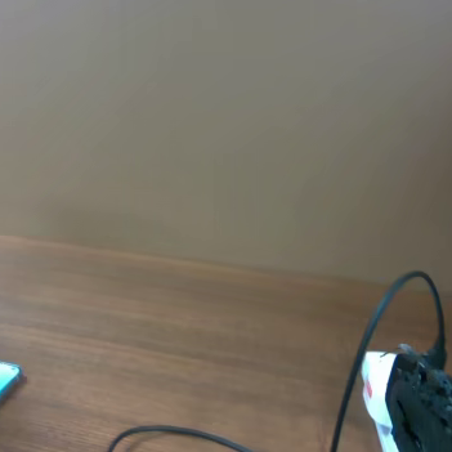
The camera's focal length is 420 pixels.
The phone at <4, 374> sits 0.351 meters from the gripper's fingertips.
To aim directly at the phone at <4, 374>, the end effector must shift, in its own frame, down.
